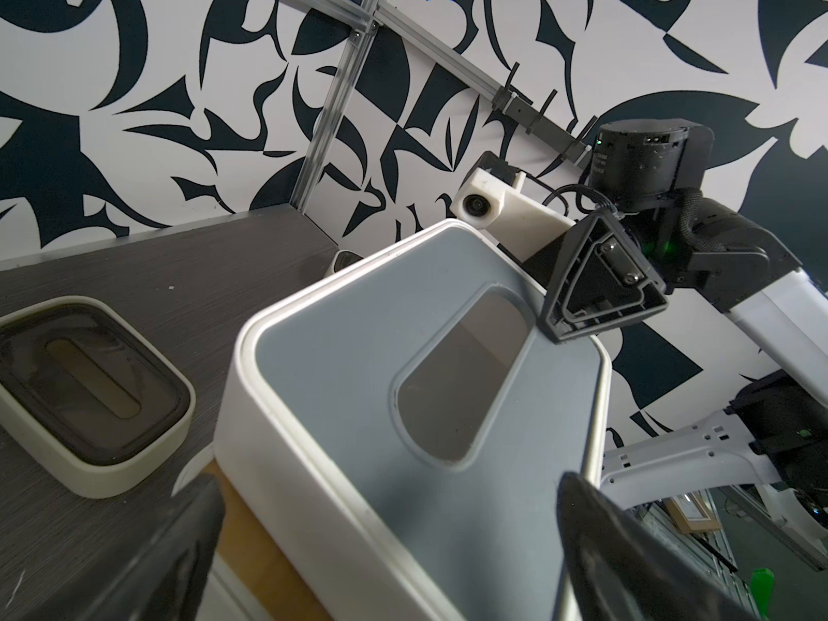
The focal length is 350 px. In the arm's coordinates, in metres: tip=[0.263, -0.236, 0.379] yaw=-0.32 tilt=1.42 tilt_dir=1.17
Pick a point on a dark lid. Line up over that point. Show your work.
Dark lid: at (81, 392)
Spot straight below the gripper: (364, 513)
Error right in the image ≈ -0.185 m
Error up in the image ≈ 0.177 m
Image right, in the arm's axes = (cos(yaw), sin(yaw)) = (cos(-0.32), sin(-0.32)) = (0.949, -0.315)
Image up, in the arm's axes = (-sin(yaw), cos(yaw)) = (0.315, 0.949)
Move = error right * image right + error up * image up = -0.185 * (0.949, -0.315) + 0.177 * (0.315, 0.949) = (-0.120, 0.226) m
Goal = tip + move = (0.263, -0.236) + (-0.120, 0.226) = (0.143, -0.010) m
Distance to move = sqrt((-0.120)^2 + 0.226^2) = 0.256 m
Already lined up (within 0.02 m)? 0.256 >= 0.02, so no
